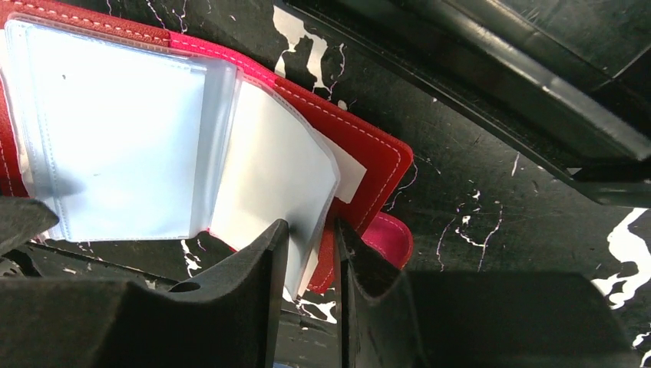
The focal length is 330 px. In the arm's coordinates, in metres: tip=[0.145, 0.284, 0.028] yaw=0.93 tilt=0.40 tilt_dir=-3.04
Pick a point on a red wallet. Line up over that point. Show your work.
Red wallet: pixel (378, 151)
Going straight down, the gripper lands at: (308, 226)
Gap right in the picture ≈ 0.027 m
Gap up in the picture ≈ 0.039 m
Picture right, in the arm's axes = (cos(yaw), sin(yaw)) = (cos(0.93), sin(0.93)) = (0.598, 0.802)
Picture up, in the arm's axes = (-sin(yaw), cos(yaw)) = (-0.802, 0.598)
Move = gap right · picture right + gap up · picture up = 0.027 · (0.598, 0.802) + 0.039 · (-0.802, 0.598) = (-0.015, 0.045) m
New position = tip + move = (0.145, 0.284) + (-0.015, 0.045) = (0.130, 0.329) m
Length of the move = √((-0.015)² + 0.045²) = 0.047 m
Lined up to begin with (within 0.02 m)? 0.047 ≥ 0.02, so no
